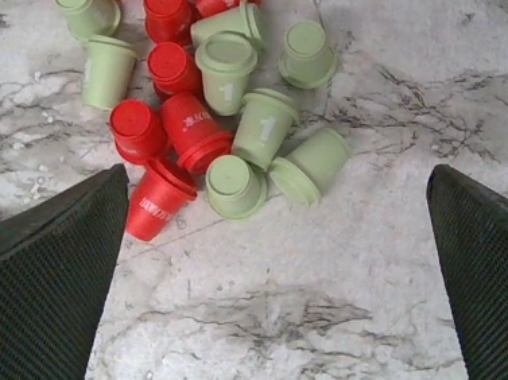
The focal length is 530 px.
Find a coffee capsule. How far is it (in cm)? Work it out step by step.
Position in the image: (189, 81)
Opposite edges: (171, 42), (175, 93)
Apparent size = √((175 - 171)² + (93 - 42)²) = 51 px
Real size ≈ 3.0 cm
Depth = focal length × real size / apparent size = 530 × 3.0 / 51 = 31.2 cm
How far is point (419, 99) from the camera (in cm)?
34.4
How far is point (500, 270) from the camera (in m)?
0.10
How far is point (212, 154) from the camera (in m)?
0.31
